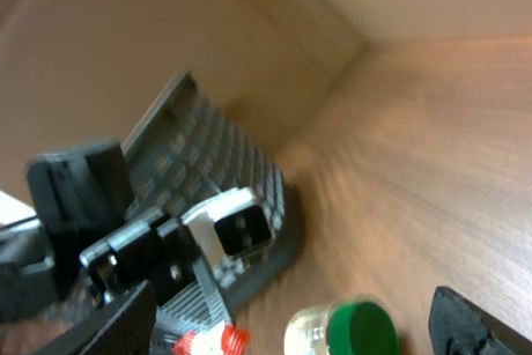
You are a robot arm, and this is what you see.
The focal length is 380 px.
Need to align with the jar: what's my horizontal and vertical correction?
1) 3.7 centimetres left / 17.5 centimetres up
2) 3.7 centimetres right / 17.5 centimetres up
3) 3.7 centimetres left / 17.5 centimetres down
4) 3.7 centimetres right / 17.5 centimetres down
4) 3.7 centimetres right / 17.5 centimetres down
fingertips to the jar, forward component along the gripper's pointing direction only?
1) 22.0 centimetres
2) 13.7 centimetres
2) 13.7 centimetres
